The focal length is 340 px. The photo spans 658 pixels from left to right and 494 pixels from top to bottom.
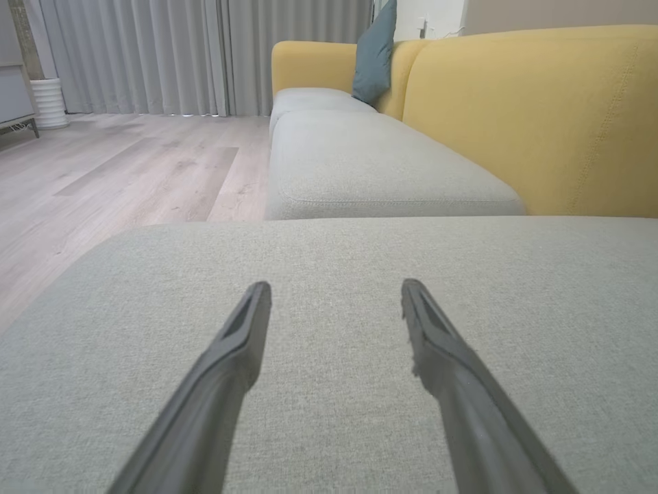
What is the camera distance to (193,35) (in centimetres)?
317.1

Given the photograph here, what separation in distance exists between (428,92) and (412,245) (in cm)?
114.2

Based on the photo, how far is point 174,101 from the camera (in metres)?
3.411

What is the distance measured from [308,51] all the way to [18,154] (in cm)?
205.5

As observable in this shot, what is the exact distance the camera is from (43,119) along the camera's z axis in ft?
8.568

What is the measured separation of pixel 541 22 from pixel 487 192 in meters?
0.867

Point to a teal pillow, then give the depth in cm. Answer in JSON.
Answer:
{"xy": [375, 51], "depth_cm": 177.4}

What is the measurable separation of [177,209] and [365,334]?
132.5 centimetres

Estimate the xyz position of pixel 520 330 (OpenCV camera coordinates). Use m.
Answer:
(0.164, 0.071, 0.279)

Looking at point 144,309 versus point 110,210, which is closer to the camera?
point 144,309

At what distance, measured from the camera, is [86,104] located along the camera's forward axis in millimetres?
3336

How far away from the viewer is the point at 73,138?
2.456 m

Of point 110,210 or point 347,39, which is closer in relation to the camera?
point 110,210

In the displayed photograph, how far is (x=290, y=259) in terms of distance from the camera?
0.377 meters

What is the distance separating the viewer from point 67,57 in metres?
3.138

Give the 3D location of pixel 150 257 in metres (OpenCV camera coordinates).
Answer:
(-0.206, 0.012, 0.387)

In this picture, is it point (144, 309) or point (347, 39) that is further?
point (347, 39)

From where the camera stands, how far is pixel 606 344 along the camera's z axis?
0.266m
